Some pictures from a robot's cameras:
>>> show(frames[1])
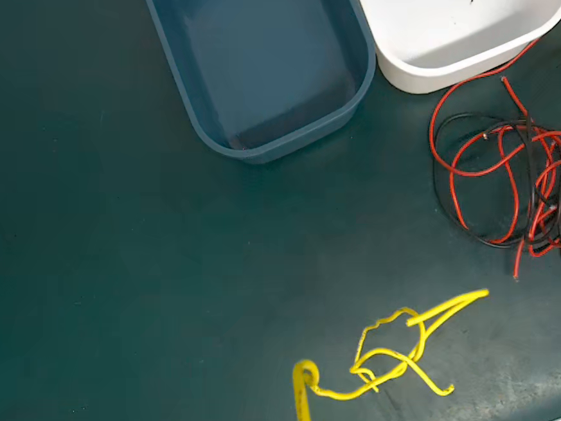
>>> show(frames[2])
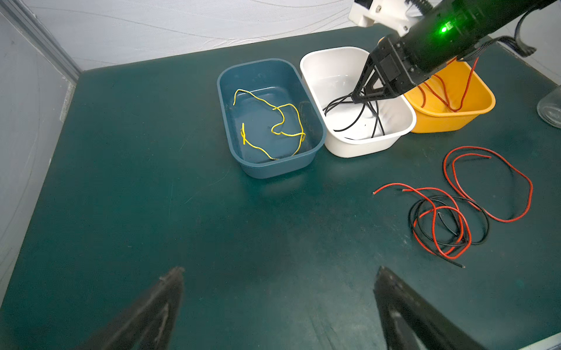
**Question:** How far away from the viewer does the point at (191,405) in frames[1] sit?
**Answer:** 0.407 meters.

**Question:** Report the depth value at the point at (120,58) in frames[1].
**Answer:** 0.481 meters.

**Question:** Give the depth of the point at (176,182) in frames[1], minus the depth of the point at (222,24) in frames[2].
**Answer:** -0.090 meters.

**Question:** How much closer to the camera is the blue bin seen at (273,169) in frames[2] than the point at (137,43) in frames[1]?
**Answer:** 0.160 meters.

